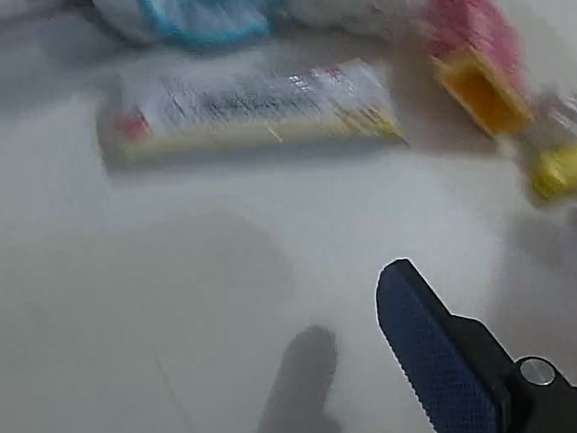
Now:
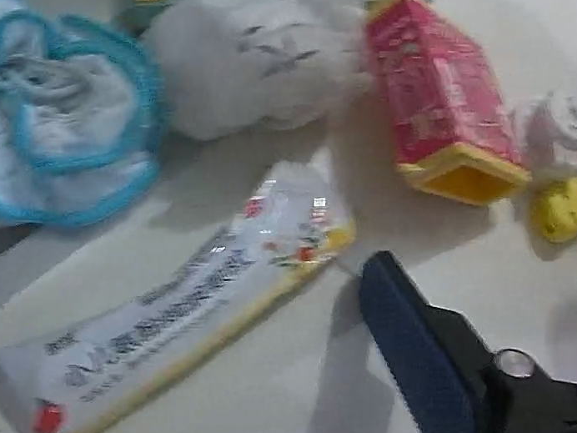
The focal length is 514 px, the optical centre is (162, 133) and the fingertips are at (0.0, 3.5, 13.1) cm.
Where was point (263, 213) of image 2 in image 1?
[334, 75]
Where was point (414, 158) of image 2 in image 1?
[441, 55]
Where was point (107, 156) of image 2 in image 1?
[241, 0]
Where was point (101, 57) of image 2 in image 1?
out of view
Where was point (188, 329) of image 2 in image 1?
[260, 118]
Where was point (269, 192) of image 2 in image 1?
[341, 66]
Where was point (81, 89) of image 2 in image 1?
out of view
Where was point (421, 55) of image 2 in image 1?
[464, 2]
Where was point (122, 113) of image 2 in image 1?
out of view
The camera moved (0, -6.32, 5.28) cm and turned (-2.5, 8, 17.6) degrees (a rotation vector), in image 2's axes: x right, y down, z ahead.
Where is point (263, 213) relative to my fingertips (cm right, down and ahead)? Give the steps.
In image 1: (334, 75)
Lens distortion: small
Without the rotation = (334, 75) rotated by (2.5, -8, -17.6) degrees = (231, 17)
Parallax in y = 17 - 213 = -196 px
Pixels from centre = 17 - 133 = -116 px
Depth = (focal length * move down - pixels from centre * move ahead) / parallax = (514 * (-6.32) - (-116) * 5.28) / (-196) = (-3248.48 - (-612.48)) / (-196) = -2636 / (-196) = 13.4 cm
Right of the camera = (x - centre x) * depth / focal length = (263 - 162) * 13.4 / 514 = 2.6 cm
Down from the camera = (y - centre y) * depth / focal length = (213 - 133) * 13.4 / 514 = 2.1 cm
From the fingertips = (right, down, depth) - fingertips = (2.6, 2.1, 13.4) - (0.0, 3.5, 13.1) = (2.6, -1.4, 0.3) cm
Between the fingers? maybe
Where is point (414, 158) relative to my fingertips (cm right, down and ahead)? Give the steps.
In image 1: (441, 55)
Lens distortion: too large to triangulate
Estimated depth: about 11.1 cm
Right of the camera: about 6.0 cm
Down from the camera: about 0.6 cm
From the fingertips = (right, down, depth) - fingertips = (6.0, 0.6, 11.1) - (0.0, 3.5, 13.1) = (6.0, -2.9, -2.0) cm
Between the fingers? no
